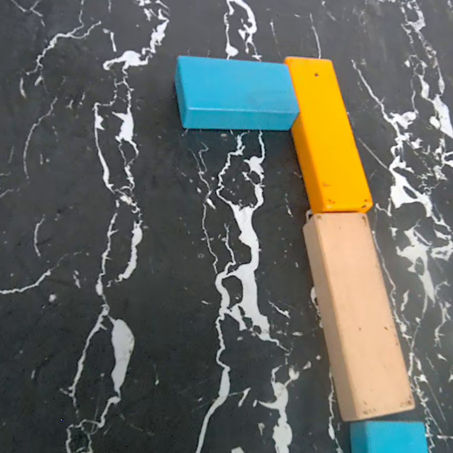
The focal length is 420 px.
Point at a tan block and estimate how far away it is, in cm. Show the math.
Pixel: (366, 358)
Opposite edges: (336, 213), (378, 415)
Span in the image = sqrt((378 - 336)^2 + (415 - 213)^2) = 206 px
Real span ≈ 8.9 cm
Distance = focal length * real span / span in the image = 420 * 8.9 / 206 = 18.1 cm
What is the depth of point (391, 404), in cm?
17.9
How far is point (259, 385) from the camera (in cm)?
18.0
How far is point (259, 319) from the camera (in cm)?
18.9
